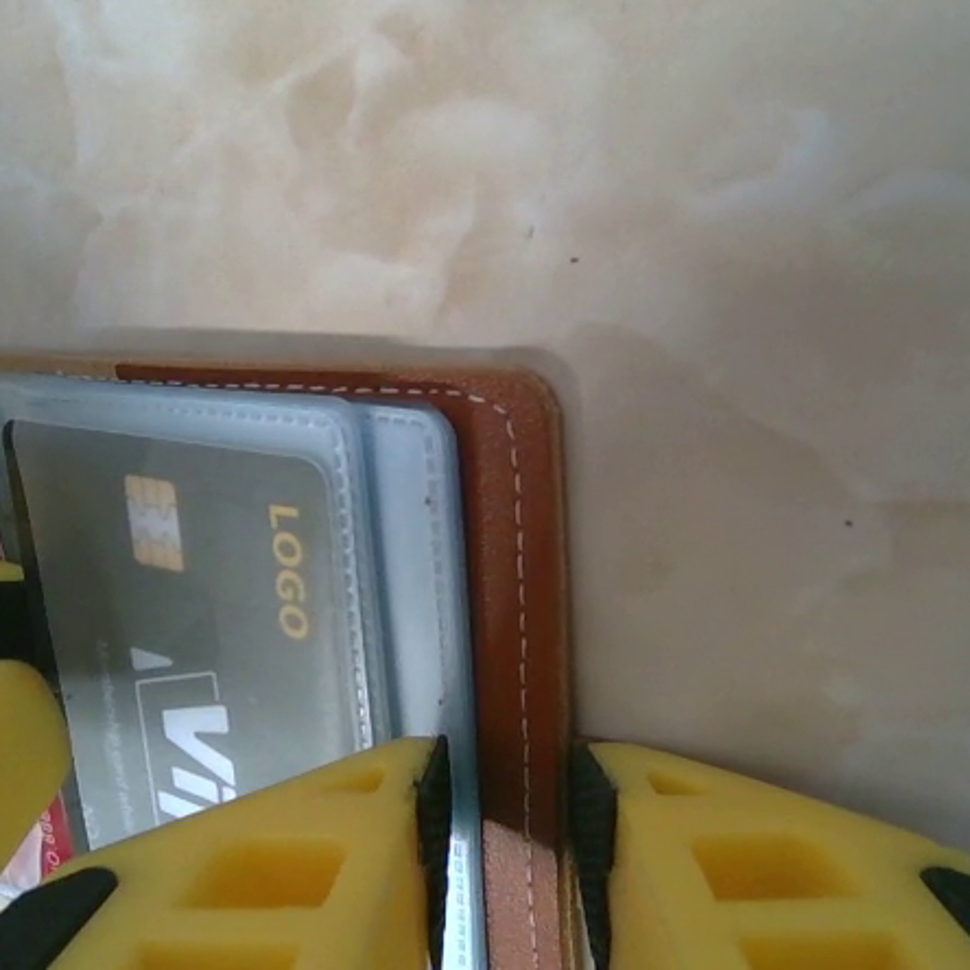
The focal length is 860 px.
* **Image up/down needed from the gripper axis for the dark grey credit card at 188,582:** Up.
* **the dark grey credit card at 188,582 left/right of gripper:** Left.
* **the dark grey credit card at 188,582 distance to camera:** 4.0 in.
